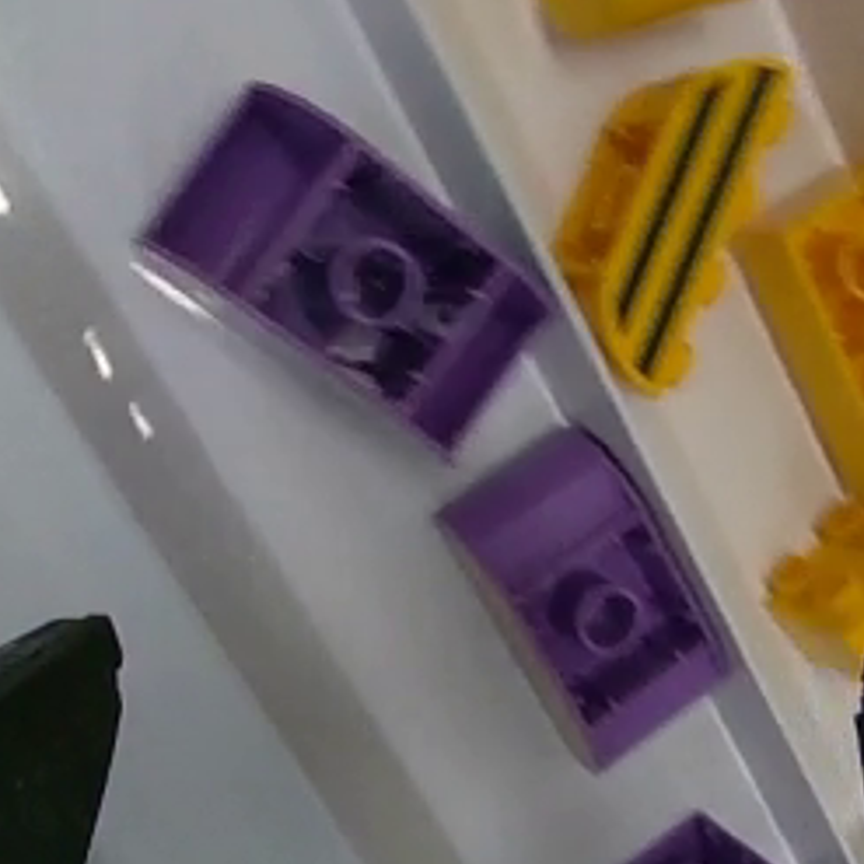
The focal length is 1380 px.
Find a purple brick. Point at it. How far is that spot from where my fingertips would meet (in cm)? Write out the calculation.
Where the fingertips would meet: pixel (479, 666), depth ≈ 14.9 cm
Purple brick: pixel (292, 222), depth ≈ 20.7 cm
Forward = object depth - fingertip depth = 20.7 - 14.9 = 5.8 cm
Right of the fingertips ≈ -3.1 cm
Down from the fingertips ≈ -6.0 cm
Straight-line distance = √(forward² + right² + down²) = √(5.8² + (-3.1)² + (-6.0)²) = 8.9 cm
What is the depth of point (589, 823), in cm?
28.4
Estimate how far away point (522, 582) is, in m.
0.249
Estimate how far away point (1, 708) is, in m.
0.120
